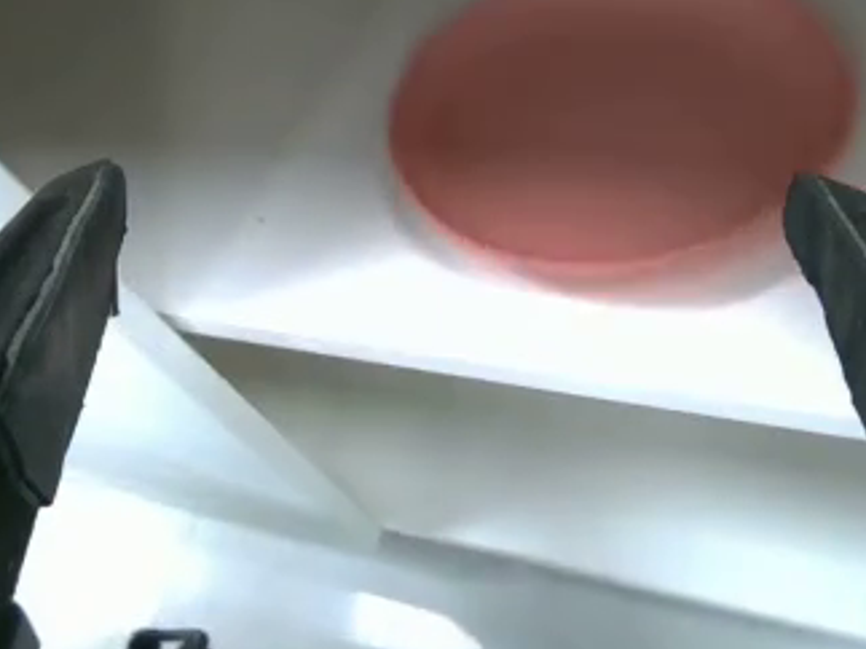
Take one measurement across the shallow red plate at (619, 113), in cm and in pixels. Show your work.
Real span ≈ 18.3 cm
Opposite edges: (401, 177), (841, 49)
Span in pixels = √((841 − 401)² + (177 − 49)²) = 458 px
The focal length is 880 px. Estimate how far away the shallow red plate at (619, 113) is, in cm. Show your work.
Distance = focal length × real span ÷ span in pixels = 880 × 18.3 ÷ 458 = 35.2 cm
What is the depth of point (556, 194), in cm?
35.8
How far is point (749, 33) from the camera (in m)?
0.359
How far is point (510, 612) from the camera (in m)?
0.667
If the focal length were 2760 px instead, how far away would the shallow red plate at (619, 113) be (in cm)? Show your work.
Distance = focal length × real span ÷ span in pixels = 2760 × 18.3 ÷ 458 = 110.3 cm
